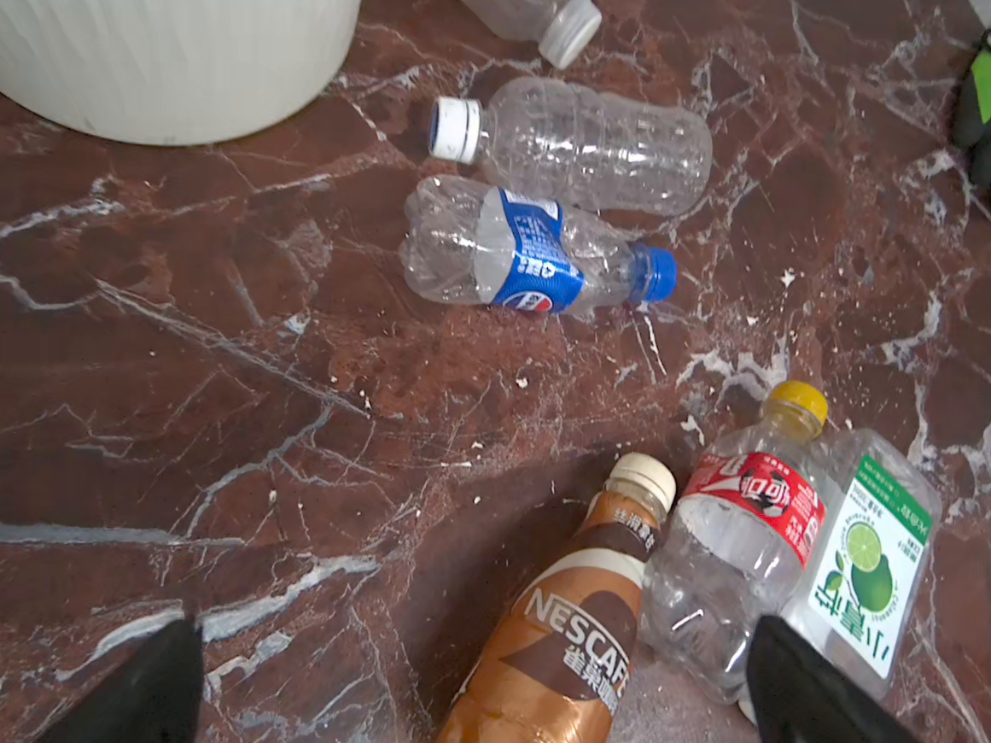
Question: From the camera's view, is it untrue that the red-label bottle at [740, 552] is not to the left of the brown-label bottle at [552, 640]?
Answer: no

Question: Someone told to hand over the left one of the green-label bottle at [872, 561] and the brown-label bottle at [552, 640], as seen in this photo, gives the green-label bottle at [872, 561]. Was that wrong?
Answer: yes

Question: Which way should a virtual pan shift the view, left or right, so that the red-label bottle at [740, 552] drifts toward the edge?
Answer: left

